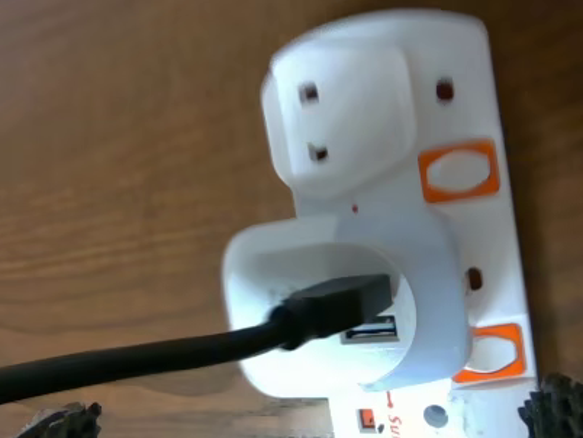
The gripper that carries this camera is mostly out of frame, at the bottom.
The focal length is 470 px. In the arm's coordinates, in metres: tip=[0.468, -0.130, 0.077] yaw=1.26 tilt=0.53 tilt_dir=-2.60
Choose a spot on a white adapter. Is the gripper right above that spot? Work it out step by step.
White adapter: at (383, 126)
Going straight down, the gripper lands at: (345, 381)
Error right in the image ~ 0.003 m
Error up in the image ~ 0.069 m
Image right, in the arm's axes = (cos(yaw), sin(yaw)) = (cos(1.26), sin(1.26)) = (0.306, 0.952)
Image up, in the arm's axes = (-sin(yaw), cos(yaw)) = (-0.952, 0.306)
Move = error right * image right + error up * image up = 0.003 * (0.306, 0.952) + 0.069 * (-0.952, 0.306) = (-0.065, 0.024) m
Target = tip + move = (0.468, -0.130) + (-0.065, 0.024) = (0.403, -0.106) m
Length of the move = sqrt((-0.065)**2 + 0.024**2) = 0.069 m
Lined up (within 0.02 m)? 0.069 >= 0.02, so no
